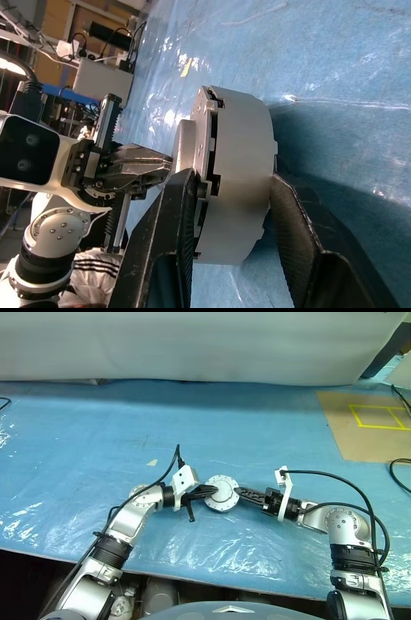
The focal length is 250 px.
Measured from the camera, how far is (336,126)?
102 mm

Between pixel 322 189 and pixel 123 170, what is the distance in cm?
11.8

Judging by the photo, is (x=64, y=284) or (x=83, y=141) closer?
(x=83, y=141)

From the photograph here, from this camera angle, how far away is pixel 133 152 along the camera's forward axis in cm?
16.6

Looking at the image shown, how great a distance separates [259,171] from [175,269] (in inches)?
1.84

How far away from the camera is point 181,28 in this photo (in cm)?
39.4

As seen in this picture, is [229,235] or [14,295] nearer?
[229,235]

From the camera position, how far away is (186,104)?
28.8 centimetres

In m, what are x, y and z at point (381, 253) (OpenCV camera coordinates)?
(0.057, 0.031, 0.080)

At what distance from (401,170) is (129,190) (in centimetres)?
14.2

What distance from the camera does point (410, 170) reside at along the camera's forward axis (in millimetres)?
76

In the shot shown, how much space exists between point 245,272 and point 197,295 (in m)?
0.05

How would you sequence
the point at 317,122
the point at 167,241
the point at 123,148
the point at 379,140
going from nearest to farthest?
the point at 167,241 → the point at 379,140 → the point at 317,122 → the point at 123,148

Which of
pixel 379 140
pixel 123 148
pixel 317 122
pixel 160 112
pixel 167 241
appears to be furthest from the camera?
pixel 160 112

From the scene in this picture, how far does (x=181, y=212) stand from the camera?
0.227ft

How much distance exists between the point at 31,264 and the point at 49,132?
175mm

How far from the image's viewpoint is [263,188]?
3.62 inches

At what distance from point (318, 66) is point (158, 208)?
0.10 metres

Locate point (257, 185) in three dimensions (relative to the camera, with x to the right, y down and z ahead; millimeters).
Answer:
(20, 11, 92)

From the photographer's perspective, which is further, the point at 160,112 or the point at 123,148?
the point at 160,112

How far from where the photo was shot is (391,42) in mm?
90

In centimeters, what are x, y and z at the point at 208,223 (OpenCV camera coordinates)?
(0.2, 2.5, 9.4)

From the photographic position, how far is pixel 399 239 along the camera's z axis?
76mm
